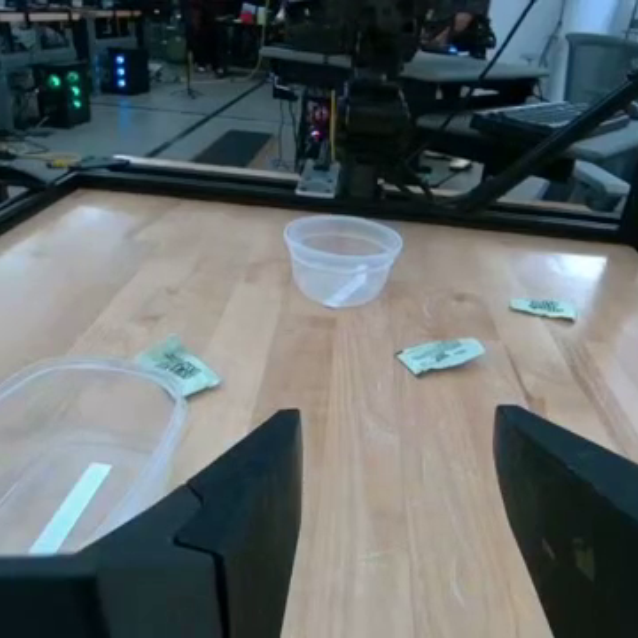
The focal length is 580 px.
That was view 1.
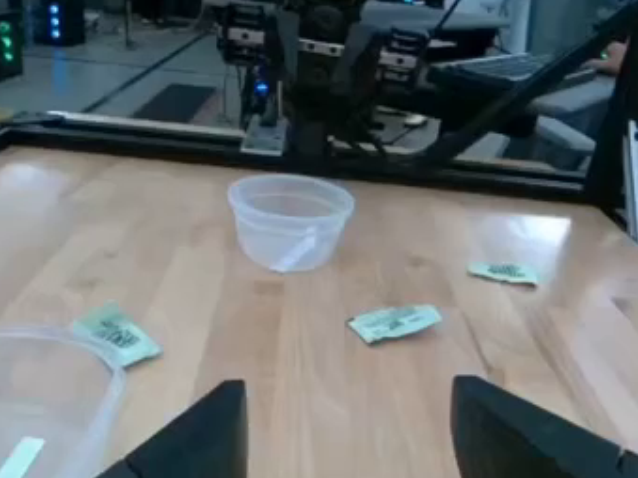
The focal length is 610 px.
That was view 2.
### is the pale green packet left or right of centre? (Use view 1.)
Right

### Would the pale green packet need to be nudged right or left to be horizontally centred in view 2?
Right

